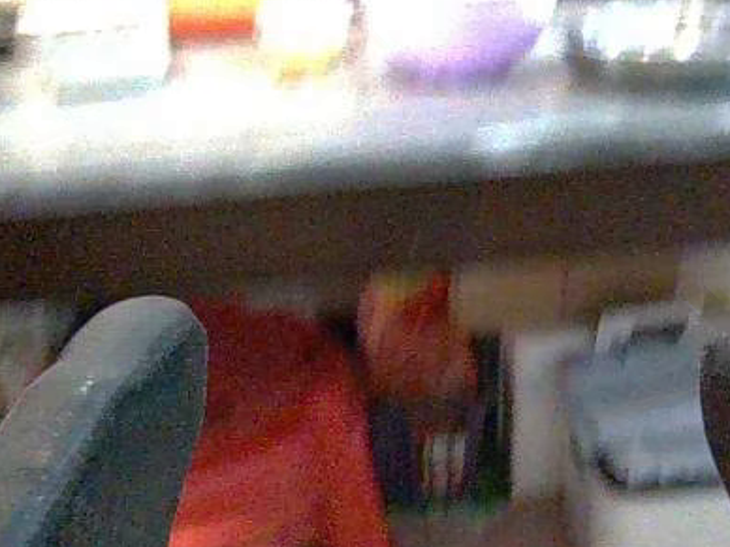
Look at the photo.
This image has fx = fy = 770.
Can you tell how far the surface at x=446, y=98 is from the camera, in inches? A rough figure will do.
approx. 19 in
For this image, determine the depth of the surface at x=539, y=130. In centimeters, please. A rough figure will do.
approx. 41 cm
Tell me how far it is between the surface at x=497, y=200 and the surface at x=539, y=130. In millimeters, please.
approx. 46 mm
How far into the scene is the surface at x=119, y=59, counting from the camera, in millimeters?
approx. 578 mm
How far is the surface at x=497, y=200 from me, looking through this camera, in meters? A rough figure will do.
approx. 0.43 m
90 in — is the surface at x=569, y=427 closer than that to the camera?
yes
